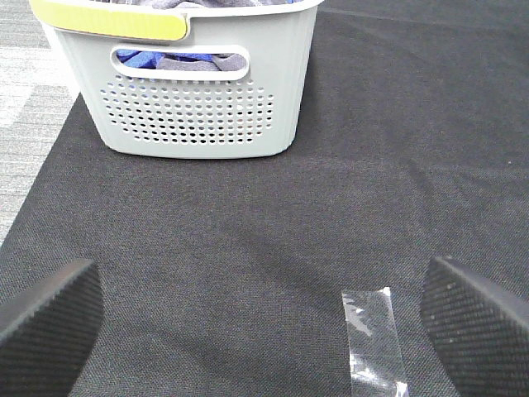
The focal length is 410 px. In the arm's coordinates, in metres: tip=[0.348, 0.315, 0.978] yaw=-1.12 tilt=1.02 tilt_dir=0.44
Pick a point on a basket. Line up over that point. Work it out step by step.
Basket: pixel (198, 124)
Spot straight below the gripper: below the picture
Gap right in the picture ≈ -0.059 m
Gap up in the picture ≈ 0.254 m
Picture right, in the arm's axes = (cos(yaw), sin(yaw)) = (cos(-1.12), sin(-1.12)) = (0.436, -0.900)
Picture up, in the arm's axes = (-sin(yaw), cos(yaw)) = (0.900, 0.436)
Move = gap right × picture right + gap up × picture up = -0.059 × (0.436, -0.900) + 0.254 × (0.900, 0.436) = (0.203, 0.164) m
New position = tip + move = (0.348, 0.315) + (0.203, 0.164) = (0.551, 0.479) m
Length of the move = √(0.203² + 0.164²) = 0.261 m
Lined up already (within 0.02 m)? 0.261 ≥ 0.02, so no
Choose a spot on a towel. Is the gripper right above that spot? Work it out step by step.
Towel: pixel (233, 62)
Spot straight below the gripper: below the picture
Gap right in the picture ≈ -0.021 m
Gap up in the picture ≈ 0.259 m
Picture right, in the arm's axes = (cos(yaw), sin(yaw)) = (cos(-1.12), sin(-1.12)) = (0.436, -0.900)
Picture up, in the arm's axes = (-sin(yaw), cos(yaw)) = (0.900, 0.436)
Move = gap right × picture right + gap up × picture up = -0.021 × (0.436, -0.900) + 0.259 × (0.900, 0.436) = (0.224, 0.132) m
New position = tip + move = (0.348, 0.315) + (0.224, 0.132) = (0.572, 0.447) m
Length of the move = √(0.224² + 0.132²) = 0.260 m
Lined up (within 0.02 m)? 0.260 ≥ 0.02, so no
